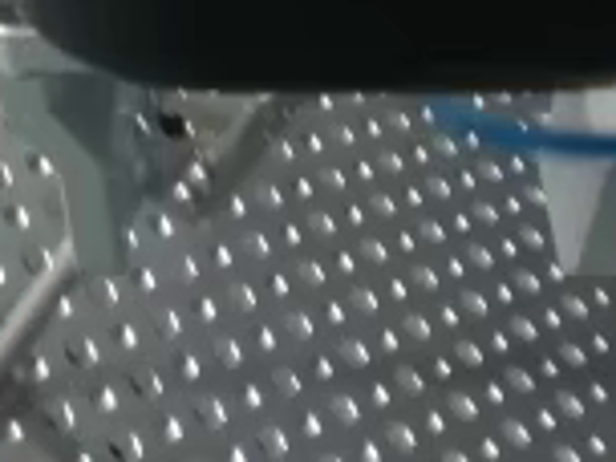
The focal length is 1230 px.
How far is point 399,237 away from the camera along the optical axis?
413mm

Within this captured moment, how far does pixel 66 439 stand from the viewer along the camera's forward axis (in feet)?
1.04

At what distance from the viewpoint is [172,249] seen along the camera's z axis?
36.3 centimetres

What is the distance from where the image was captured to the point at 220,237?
0.38 metres

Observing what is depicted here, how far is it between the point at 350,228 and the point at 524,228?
3.01 inches

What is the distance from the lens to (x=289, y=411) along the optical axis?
0.36 m

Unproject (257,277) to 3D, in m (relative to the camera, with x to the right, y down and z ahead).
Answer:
(-0.015, 0.014, 0.374)

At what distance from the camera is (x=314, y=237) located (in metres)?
0.39

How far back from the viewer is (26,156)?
354 millimetres

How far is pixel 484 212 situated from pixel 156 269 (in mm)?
138

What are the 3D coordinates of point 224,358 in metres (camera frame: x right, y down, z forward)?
(-0.024, 0.037, 0.359)

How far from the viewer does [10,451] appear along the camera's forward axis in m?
0.31

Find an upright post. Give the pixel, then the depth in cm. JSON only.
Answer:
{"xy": [14, 334], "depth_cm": 28.8}

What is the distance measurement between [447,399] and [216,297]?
81 mm

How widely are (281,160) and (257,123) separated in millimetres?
182
